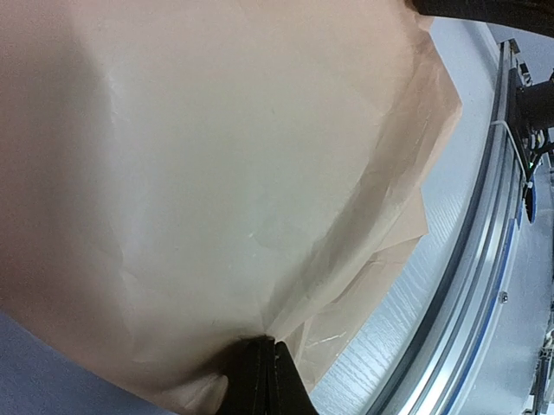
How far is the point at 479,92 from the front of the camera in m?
0.242

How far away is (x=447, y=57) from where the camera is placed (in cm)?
20.8

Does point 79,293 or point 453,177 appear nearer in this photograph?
point 79,293

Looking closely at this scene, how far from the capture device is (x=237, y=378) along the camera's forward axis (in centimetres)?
6.8

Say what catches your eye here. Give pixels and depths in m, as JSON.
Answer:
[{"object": "paper", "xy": [216, 174], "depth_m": 0.087}]

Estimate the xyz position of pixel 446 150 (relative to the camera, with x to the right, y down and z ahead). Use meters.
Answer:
(0.123, -0.036, 0.179)

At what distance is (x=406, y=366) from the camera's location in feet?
0.447

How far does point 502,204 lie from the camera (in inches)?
8.25

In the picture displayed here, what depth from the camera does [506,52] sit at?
0.347 meters

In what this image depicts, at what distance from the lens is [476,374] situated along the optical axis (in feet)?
0.534

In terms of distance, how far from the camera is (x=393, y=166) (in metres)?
0.127

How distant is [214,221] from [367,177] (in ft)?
0.223

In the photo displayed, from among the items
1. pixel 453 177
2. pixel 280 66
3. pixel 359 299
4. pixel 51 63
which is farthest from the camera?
pixel 453 177

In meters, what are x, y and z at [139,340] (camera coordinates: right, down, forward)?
(-0.037, 0.039, 0.072)

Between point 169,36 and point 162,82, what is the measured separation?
0.016 meters

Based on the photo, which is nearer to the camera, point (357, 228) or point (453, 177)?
point (357, 228)

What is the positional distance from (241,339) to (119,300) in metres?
0.041

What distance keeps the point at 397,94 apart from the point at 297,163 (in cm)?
7.7
